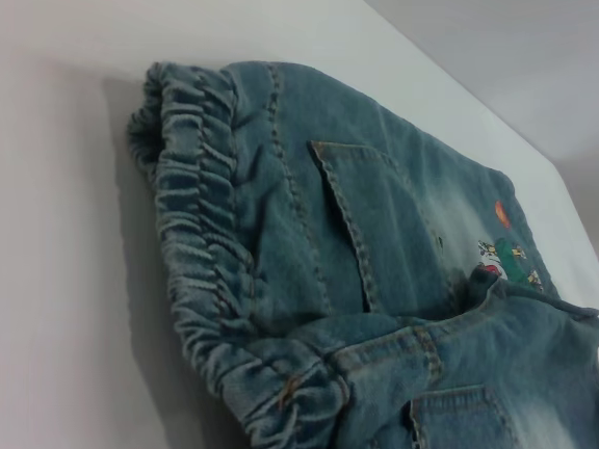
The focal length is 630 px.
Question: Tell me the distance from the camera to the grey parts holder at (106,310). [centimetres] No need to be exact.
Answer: This photo doesn't show any grey parts holder.

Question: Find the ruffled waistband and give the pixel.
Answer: (208,276)

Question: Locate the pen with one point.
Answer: This image doesn't seem to have a pen in it.

